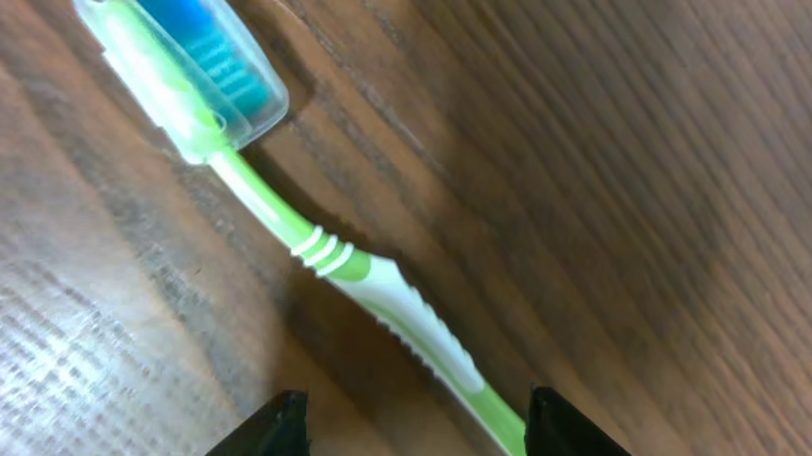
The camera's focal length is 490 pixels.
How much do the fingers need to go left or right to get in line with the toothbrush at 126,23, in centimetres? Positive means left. 5.0
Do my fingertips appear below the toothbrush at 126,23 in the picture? yes
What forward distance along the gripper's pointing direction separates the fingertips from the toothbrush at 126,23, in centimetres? 2.4
